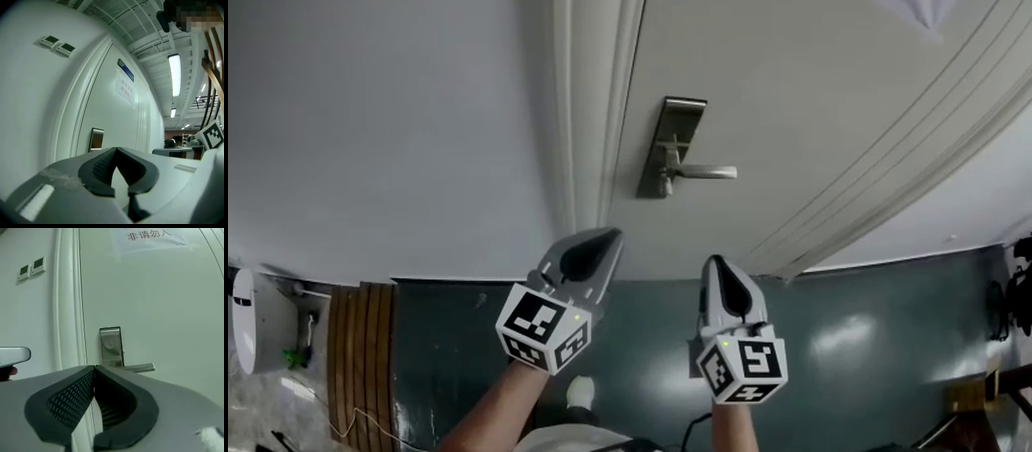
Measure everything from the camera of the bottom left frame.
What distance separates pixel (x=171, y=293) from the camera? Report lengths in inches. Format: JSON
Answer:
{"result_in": 12.8}
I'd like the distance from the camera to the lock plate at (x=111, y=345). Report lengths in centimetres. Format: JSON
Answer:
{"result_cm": 36.4}
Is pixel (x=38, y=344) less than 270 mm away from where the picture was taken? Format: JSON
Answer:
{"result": false}
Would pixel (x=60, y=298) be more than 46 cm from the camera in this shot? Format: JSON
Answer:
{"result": false}
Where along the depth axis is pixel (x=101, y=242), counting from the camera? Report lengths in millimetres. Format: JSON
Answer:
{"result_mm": 335}
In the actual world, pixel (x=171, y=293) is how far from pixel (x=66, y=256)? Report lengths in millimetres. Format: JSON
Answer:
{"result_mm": 433}
